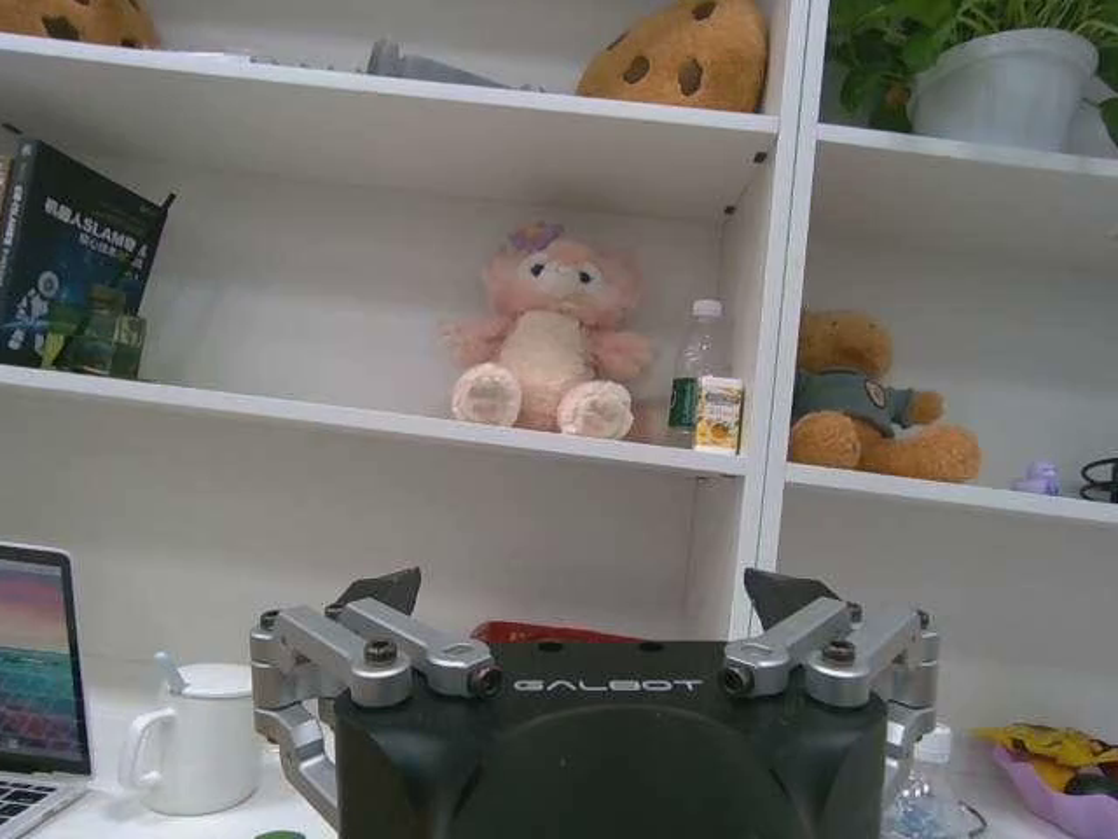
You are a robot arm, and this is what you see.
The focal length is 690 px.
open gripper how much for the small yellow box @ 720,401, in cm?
4.6 cm

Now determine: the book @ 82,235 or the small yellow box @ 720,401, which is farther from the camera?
the book

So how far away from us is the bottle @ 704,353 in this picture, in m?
0.773 m

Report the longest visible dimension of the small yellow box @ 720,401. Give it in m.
0.075 m

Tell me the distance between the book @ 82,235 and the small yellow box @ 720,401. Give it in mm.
781 mm

